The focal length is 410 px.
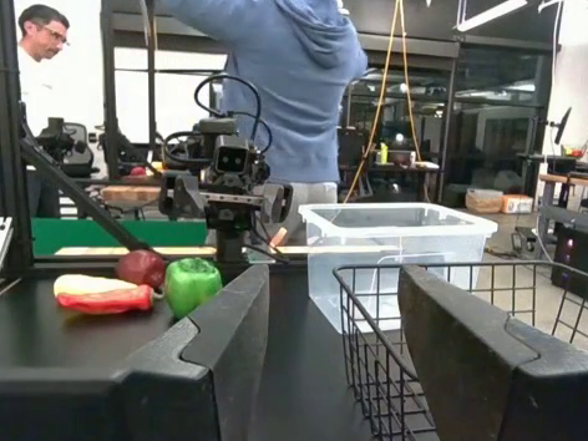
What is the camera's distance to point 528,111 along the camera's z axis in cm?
477.1

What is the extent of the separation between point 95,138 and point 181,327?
8.343 feet

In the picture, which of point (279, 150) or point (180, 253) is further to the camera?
point (279, 150)

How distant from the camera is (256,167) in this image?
2.046 feet

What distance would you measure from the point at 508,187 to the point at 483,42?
171.8 cm

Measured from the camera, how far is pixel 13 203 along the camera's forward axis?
2.227ft

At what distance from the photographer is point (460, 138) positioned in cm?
483.6

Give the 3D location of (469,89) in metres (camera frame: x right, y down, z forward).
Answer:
(2.062, -1.547, 4.746)

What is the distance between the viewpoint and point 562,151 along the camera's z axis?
3.556m

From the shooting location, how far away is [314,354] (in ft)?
1.627

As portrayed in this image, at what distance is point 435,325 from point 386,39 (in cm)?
485.6

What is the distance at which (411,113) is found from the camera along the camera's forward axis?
462.7 centimetres

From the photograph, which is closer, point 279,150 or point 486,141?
point 279,150

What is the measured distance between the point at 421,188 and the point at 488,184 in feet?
3.440

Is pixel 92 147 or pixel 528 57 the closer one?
pixel 92 147

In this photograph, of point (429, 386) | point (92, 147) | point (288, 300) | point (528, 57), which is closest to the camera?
point (429, 386)

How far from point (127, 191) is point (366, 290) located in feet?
4.704

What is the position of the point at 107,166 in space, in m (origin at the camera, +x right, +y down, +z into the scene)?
(-0.927, -0.270, 2.067)

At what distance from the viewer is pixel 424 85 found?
4.643 metres

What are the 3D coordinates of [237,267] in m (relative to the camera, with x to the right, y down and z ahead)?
(-0.104, 0.086, 0.761)

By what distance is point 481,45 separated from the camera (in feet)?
15.212

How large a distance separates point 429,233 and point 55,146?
6.262 ft

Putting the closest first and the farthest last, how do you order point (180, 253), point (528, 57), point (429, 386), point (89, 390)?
1. point (89, 390)
2. point (429, 386)
3. point (180, 253)
4. point (528, 57)
